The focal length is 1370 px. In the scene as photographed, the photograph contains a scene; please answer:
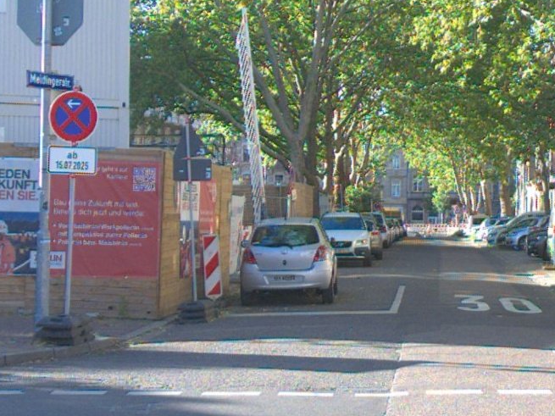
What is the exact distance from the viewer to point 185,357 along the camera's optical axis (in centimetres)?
1620

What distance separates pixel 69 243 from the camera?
847 inches

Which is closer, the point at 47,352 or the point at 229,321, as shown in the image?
the point at 47,352

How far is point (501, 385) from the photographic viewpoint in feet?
42.7

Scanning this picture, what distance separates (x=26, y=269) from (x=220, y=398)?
994cm

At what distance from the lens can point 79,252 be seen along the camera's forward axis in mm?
21561

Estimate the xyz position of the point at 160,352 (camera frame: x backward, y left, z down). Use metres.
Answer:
(-16.66, 1.38, 1.65)

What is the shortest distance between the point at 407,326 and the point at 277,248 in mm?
5463

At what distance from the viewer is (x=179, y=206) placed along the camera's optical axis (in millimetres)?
23071

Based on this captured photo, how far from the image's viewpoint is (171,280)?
22.3 meters

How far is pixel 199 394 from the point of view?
12628mm

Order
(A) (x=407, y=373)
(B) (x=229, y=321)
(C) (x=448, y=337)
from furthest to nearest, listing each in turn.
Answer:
(B) (x=229, y=321) > (C) (x=448, y=337) > (A) (x=407, y=373)

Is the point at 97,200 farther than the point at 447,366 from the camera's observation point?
Yes

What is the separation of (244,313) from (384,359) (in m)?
7.58

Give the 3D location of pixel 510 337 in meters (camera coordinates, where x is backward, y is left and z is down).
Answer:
(-18.08, -3.10, 1.66)

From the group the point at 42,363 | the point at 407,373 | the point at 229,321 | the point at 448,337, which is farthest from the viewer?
the point at 229,321

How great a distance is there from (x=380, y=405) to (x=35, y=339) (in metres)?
6.10

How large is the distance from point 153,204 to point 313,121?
46.8 m

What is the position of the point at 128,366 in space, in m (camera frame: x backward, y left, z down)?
(-15.22, 1.61, 1.65)

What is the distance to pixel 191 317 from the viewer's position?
21328mm

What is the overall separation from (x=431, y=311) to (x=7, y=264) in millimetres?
6698

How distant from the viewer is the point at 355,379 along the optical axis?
45.1 ft
